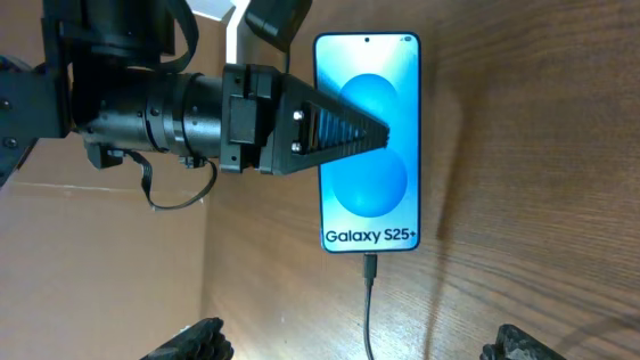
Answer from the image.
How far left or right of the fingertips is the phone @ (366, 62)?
0.2 centimeters right.
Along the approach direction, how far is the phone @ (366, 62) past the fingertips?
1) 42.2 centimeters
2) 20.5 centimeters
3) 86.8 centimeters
2
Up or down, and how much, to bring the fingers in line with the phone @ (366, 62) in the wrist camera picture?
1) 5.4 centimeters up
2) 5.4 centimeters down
1
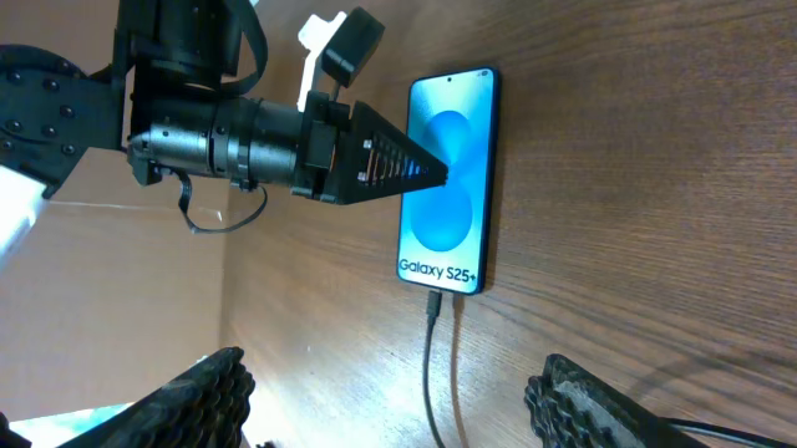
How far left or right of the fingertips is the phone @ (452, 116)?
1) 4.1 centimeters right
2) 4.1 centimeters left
1
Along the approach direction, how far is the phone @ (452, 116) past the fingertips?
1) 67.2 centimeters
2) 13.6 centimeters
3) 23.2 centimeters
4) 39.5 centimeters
3
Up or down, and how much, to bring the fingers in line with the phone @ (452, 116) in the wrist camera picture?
1.9 centimeters up.
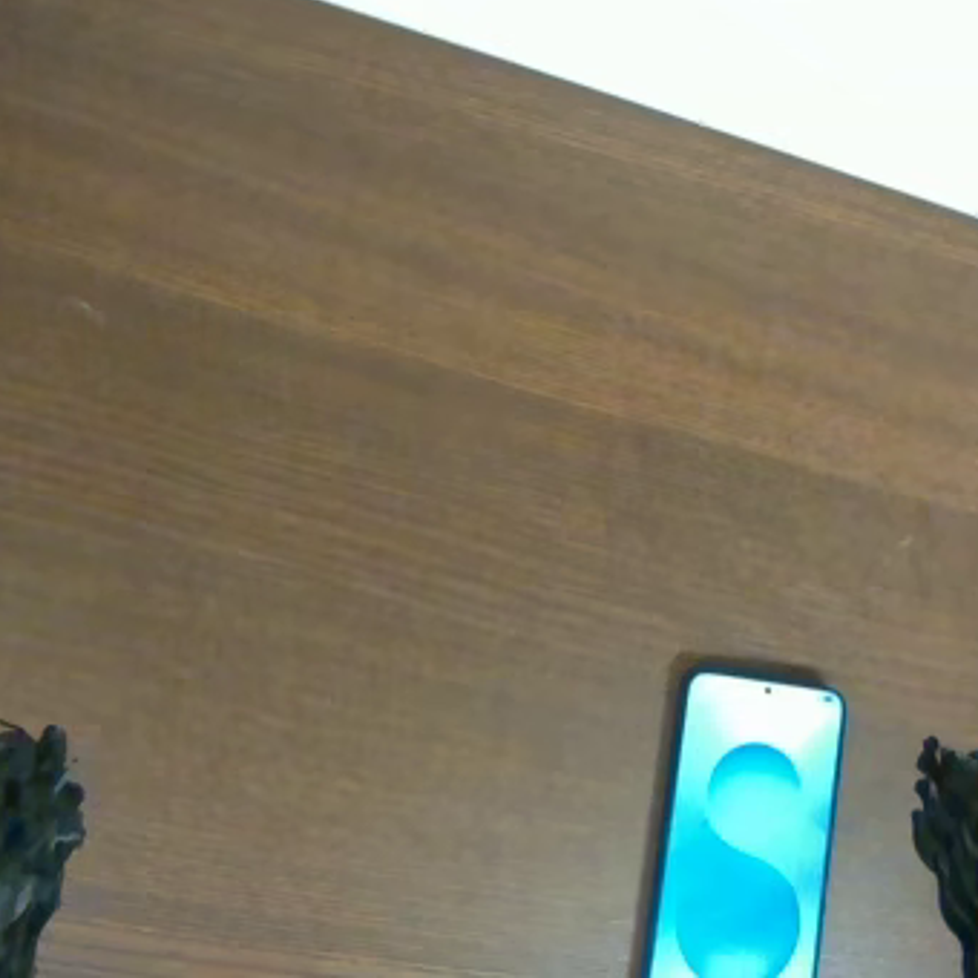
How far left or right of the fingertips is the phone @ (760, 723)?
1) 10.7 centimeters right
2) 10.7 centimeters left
1
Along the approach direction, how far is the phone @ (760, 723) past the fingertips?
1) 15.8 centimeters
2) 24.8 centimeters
2
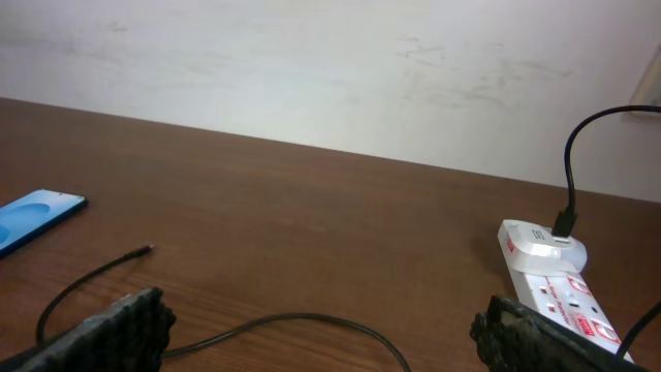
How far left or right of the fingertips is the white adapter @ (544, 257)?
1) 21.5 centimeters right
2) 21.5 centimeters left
1
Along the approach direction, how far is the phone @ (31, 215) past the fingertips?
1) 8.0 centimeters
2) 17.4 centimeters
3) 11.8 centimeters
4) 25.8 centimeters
4
